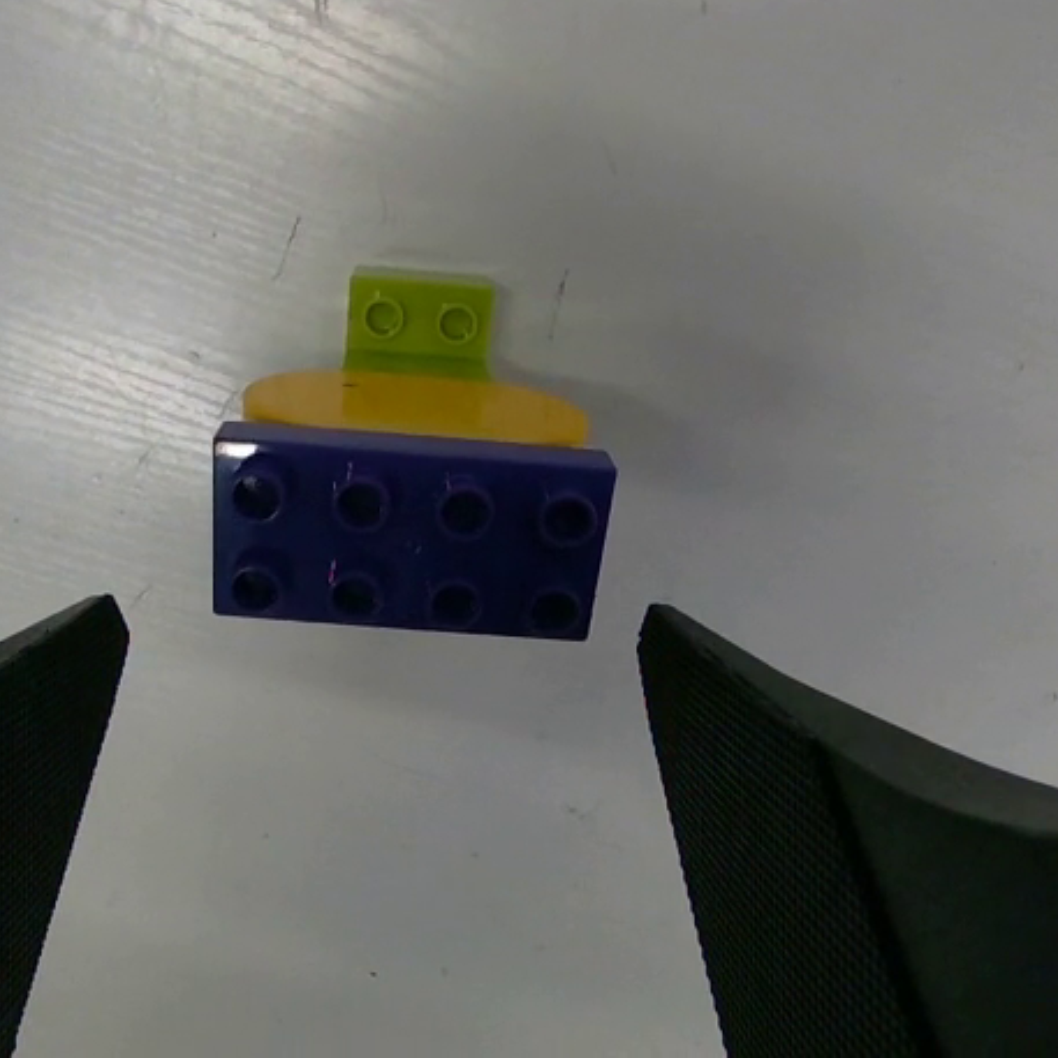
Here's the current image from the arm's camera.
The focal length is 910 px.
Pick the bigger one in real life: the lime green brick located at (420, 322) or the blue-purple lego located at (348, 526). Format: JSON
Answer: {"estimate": "blue-purple lego"}
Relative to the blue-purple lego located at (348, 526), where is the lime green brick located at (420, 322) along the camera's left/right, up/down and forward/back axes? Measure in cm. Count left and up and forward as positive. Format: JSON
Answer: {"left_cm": -1.1, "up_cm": 4.4, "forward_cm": 6.1}
